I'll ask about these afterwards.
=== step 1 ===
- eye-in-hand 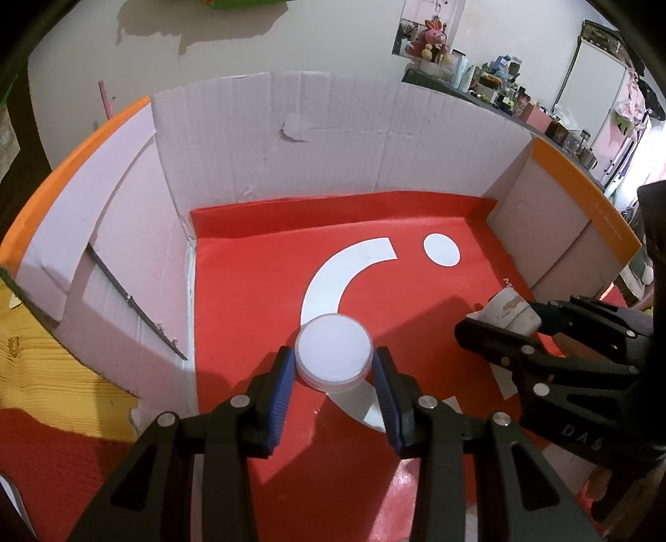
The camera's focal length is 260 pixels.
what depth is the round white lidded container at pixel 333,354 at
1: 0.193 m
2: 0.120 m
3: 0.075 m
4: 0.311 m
2
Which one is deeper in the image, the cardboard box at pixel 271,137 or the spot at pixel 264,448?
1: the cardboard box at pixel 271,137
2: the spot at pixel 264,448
1
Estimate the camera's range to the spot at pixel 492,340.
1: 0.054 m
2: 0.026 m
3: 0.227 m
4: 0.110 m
4
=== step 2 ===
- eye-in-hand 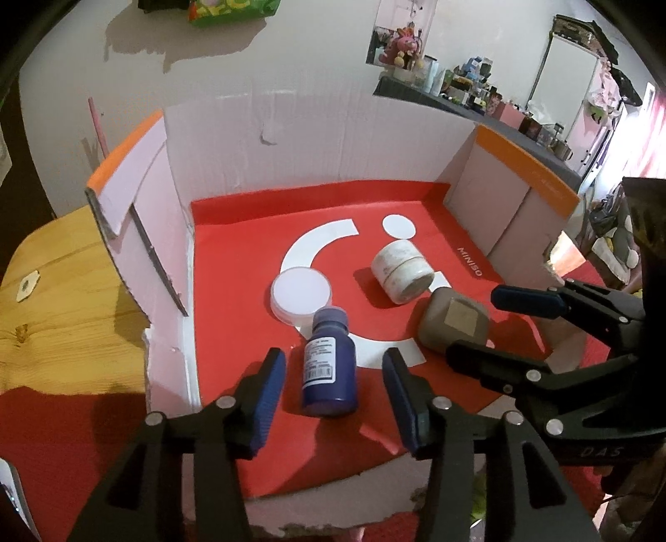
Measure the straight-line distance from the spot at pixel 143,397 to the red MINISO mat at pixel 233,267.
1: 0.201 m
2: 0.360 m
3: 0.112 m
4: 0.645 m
3
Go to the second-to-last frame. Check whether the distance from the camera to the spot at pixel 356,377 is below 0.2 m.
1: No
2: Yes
2
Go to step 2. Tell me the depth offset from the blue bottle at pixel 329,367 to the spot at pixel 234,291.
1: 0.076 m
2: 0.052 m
2
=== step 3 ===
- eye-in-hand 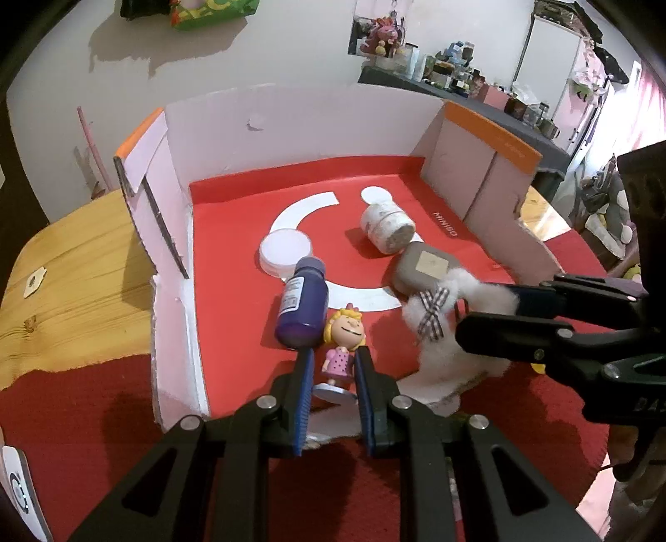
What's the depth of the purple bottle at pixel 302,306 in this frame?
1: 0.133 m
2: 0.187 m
1
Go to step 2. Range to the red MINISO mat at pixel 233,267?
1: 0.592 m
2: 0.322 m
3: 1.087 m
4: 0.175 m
4
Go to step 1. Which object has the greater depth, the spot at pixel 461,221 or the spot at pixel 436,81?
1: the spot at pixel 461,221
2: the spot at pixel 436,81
2
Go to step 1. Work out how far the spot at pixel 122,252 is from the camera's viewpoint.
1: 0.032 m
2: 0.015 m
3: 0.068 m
3
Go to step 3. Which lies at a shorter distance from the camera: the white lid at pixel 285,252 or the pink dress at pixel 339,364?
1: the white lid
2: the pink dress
2
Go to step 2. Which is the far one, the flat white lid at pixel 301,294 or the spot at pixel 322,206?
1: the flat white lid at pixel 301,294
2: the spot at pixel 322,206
2
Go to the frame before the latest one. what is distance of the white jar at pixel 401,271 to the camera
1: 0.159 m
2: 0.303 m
1
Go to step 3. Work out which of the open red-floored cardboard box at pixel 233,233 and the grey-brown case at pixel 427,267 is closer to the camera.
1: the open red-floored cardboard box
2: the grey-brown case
2
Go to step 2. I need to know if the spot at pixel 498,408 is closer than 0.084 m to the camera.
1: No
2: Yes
1
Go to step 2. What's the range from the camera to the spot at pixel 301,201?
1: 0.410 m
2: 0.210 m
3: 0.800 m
2
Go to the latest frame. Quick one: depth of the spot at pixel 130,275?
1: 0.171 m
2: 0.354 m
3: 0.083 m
1
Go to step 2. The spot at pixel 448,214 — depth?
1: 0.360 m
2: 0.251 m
2
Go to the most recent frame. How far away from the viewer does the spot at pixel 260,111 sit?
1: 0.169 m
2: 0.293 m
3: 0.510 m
1
